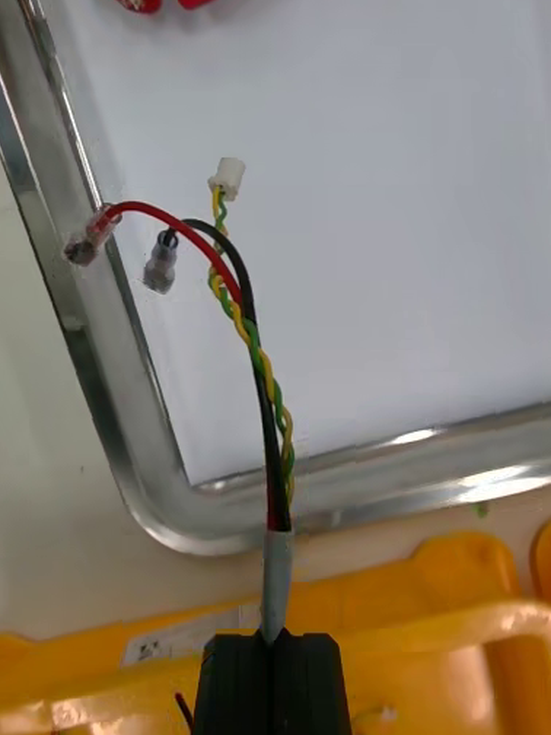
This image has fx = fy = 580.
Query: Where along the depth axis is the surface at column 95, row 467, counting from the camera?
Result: 27.7 centimeters.
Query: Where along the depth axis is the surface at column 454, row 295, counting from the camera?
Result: 24.9 centimeters.
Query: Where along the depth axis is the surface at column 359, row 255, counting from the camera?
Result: 24.7 centimeters.
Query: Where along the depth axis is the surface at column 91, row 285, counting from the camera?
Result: 24.1 centimeters.
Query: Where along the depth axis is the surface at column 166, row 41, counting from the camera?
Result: 22.9 centimeters.
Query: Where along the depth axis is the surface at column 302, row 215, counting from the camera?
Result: 24.3 centimeters.
